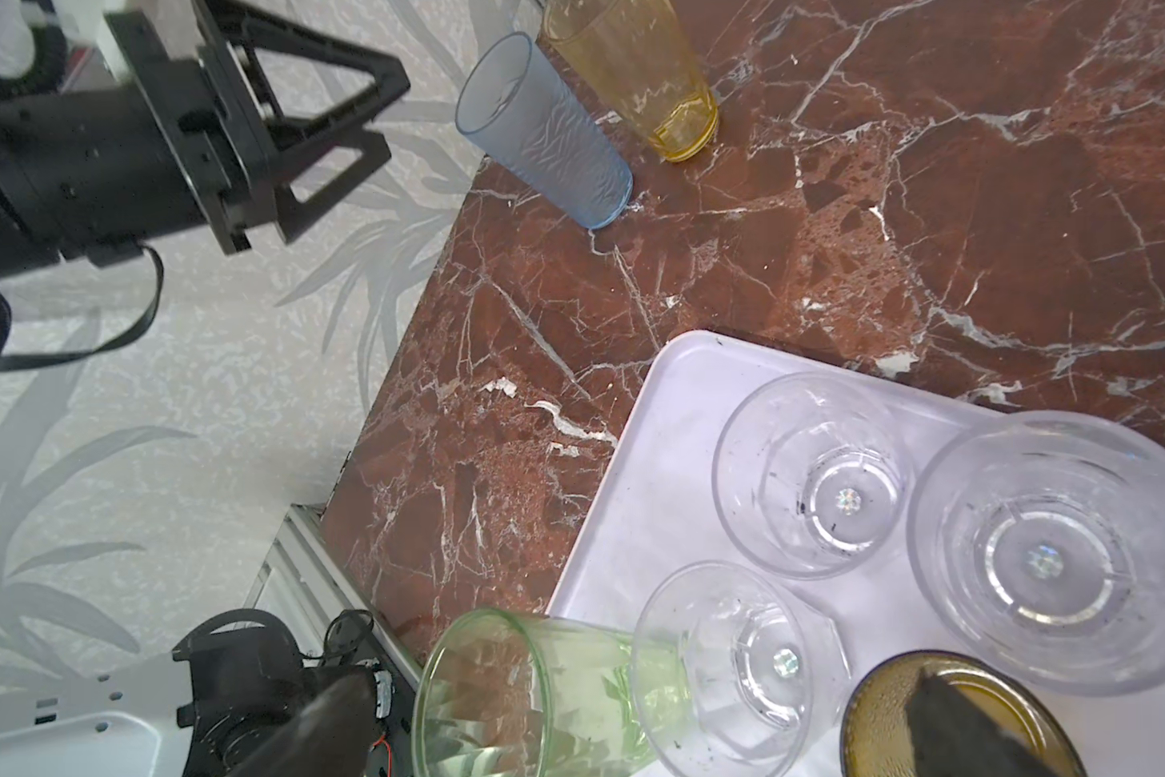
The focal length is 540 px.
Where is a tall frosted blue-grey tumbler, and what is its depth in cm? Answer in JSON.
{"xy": [523, 118], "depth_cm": 39.4}
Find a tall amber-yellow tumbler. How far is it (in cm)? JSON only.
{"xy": [609, 18], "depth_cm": 34.6}
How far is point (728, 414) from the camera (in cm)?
36.1
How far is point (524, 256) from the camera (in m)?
0.559
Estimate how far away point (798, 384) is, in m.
0.330
